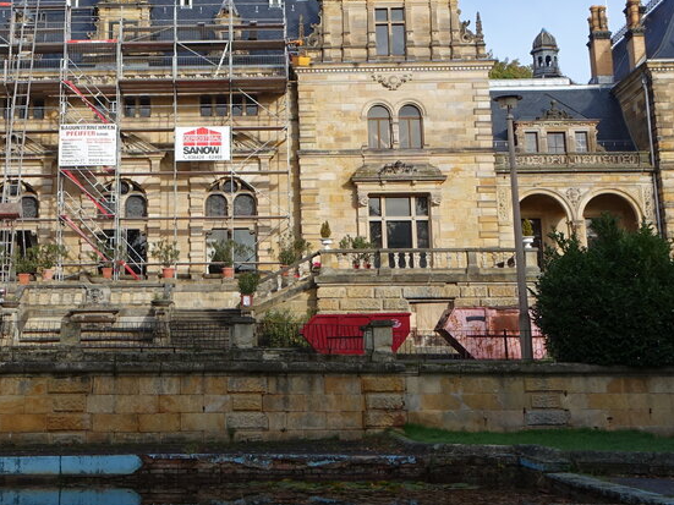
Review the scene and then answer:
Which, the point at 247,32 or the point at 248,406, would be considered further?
the point at 247,32

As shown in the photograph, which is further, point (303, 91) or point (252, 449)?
point (303, 91)

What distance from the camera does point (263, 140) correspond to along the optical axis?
38811 mm

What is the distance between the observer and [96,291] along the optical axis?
3120 cm

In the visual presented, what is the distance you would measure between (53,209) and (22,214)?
45.8 inches

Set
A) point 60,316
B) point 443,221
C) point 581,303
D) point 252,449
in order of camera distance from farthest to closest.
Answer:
point 443,221 → point 60,316 → point 581,303 → point 252,449

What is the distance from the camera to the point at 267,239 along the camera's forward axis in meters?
38.3

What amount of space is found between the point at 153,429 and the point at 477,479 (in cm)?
636

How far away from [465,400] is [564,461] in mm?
5062

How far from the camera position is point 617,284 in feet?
68.5

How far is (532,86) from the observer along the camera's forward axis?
45830 mm

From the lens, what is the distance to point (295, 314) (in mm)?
32448

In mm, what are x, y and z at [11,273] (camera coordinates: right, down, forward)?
(-10854, 748, 33829)

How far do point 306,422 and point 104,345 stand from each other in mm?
8032

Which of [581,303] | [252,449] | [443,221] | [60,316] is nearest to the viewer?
[252,449]

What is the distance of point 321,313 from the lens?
31672 millimetres

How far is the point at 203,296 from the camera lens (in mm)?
32229

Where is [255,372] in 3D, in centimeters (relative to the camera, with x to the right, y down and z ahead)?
(-151, 216, 1912)

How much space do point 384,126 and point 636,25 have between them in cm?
1311

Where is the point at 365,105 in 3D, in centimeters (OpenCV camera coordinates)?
(103, -539, 3807)

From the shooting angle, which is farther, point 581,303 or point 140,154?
point 140,154

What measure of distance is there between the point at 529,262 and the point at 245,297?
31.9 ft

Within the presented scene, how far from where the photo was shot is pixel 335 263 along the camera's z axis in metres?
33.8
